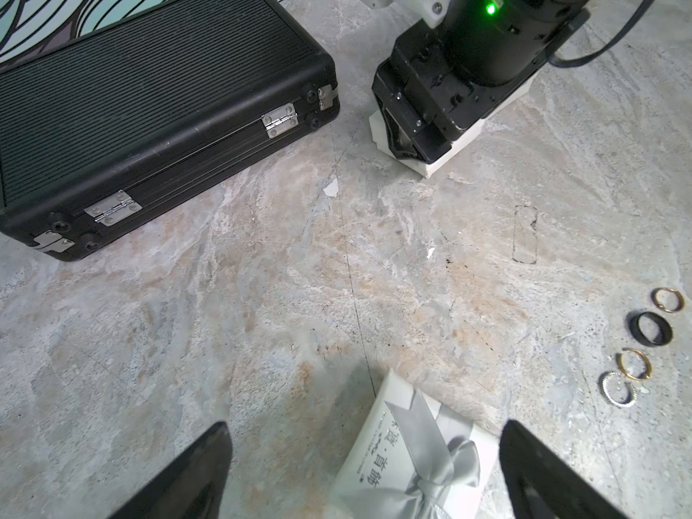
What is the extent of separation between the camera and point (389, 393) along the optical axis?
0.556 ft

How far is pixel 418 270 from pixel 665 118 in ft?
0.973

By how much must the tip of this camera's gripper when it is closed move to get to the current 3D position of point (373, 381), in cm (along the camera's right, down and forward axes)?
(1.4, 3.1, 11.6)

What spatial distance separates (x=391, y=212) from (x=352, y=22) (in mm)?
290

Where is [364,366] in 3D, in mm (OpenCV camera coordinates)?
(15, 75, 215)

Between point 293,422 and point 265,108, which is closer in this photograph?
point 293,422

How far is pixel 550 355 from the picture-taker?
20.0 centimetres

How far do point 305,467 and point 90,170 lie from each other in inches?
10.64

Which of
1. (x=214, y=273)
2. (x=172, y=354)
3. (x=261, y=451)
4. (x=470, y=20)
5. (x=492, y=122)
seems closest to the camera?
(x=470, y=20)

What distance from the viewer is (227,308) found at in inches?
9.86

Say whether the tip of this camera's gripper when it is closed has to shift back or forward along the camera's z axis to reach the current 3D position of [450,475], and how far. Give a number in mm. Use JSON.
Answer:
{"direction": "forward", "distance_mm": 51}

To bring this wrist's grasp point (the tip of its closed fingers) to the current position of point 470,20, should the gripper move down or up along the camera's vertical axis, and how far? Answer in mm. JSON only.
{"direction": "up", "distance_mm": 168}

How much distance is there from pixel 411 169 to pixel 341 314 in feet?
0.493

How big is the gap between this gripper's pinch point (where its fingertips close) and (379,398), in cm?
8.1

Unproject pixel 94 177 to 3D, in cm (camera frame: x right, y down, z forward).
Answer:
(-19.9, -6.1, 24.7)

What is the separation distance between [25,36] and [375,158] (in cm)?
42.4

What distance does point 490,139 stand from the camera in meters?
0.289

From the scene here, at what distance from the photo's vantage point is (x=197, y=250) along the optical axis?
278 millimetres

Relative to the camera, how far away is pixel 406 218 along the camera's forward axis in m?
0.263

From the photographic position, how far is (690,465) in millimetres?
164

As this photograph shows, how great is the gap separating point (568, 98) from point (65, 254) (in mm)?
513

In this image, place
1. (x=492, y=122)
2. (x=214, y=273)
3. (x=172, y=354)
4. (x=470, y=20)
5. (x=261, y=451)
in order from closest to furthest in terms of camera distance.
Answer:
(x=470, y=20) → (x=261, y=451) → (x=172, y=354) → (x=214, y=273) → (x=492, y=122)

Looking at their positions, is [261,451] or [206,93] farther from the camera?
[206,93]

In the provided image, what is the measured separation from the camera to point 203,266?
27.0 cm

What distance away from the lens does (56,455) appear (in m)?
0.224

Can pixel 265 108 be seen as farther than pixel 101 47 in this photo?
No

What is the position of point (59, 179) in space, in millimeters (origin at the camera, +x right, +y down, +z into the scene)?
(-226, -59, 248)
